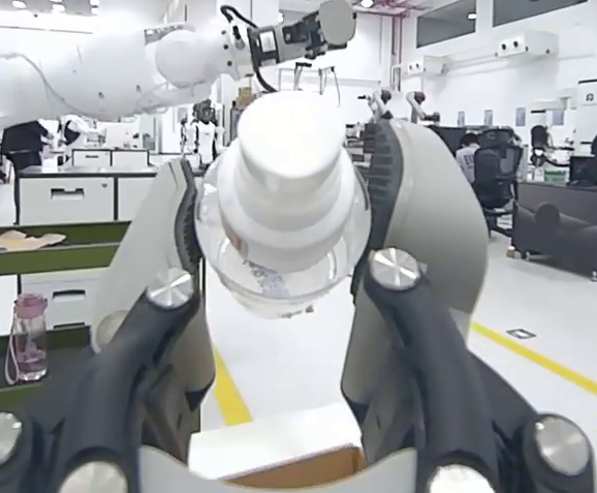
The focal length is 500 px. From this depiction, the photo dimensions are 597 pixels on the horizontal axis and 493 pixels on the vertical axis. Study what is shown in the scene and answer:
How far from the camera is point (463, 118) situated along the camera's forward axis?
6102 mm

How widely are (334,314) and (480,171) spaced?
237.7 centimetres

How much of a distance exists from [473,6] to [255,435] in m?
6.781

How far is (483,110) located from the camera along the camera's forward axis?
600.6 centimetres

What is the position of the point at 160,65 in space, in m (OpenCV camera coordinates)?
(-0.177, -0.226, 0.593)

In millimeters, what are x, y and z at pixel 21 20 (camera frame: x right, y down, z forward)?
(-3727, -2974, 6086)

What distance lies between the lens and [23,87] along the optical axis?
55.4cm

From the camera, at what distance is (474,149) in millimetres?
4286

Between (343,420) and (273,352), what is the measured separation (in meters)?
1.518

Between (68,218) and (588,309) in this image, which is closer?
(68,218)

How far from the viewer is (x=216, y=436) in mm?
768

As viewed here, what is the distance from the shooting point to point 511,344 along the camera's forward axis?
2.333 m

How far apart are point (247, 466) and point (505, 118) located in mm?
5989

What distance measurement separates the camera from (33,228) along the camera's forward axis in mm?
1350

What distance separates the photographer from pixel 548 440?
7.3 centimetres

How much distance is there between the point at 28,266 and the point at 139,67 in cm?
68.1

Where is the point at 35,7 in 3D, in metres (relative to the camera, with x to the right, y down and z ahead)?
(-3.557, -3.157, 6.100)

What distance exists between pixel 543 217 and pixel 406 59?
358.3cm

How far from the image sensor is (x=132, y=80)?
1.929 feet
